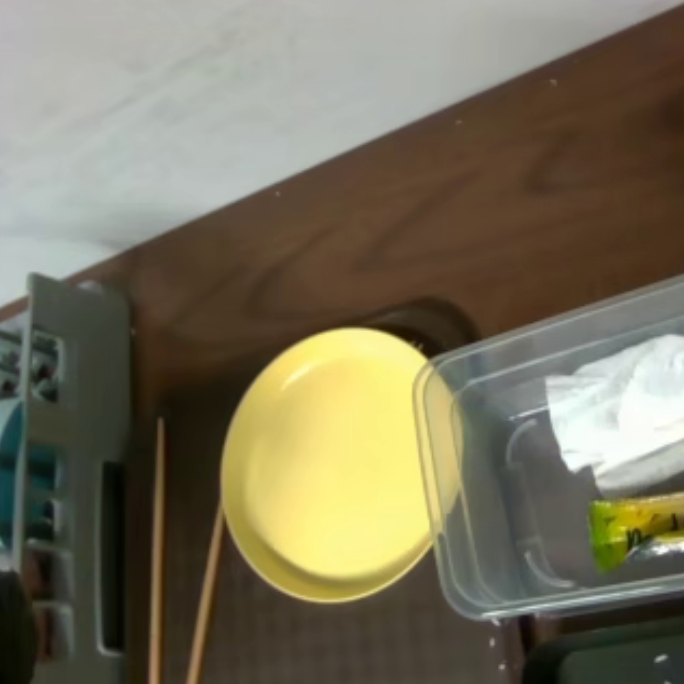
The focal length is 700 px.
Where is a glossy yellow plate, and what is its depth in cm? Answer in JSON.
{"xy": [322, 490], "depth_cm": 49.3}
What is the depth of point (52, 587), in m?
0.500
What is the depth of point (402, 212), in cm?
53.0
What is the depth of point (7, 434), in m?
0.506
